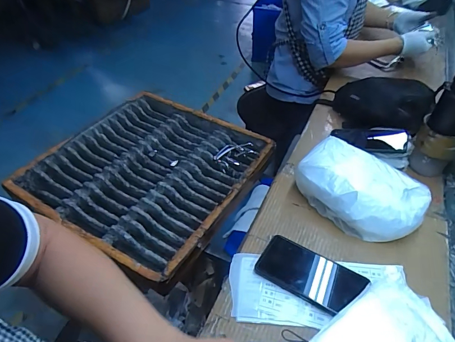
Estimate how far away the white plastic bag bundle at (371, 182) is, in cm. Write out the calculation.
Edges: (300, 160), (418, 227)
Actual size ≈ 24.2 cm
Size in pixels = √((418 − 300)² + (227 − 160)²) = 136 px
Focal length ≈ 330 px
Depth = focal length × actual size / size in pixels = 330 × 24.2 / 136 = 58.7 cm
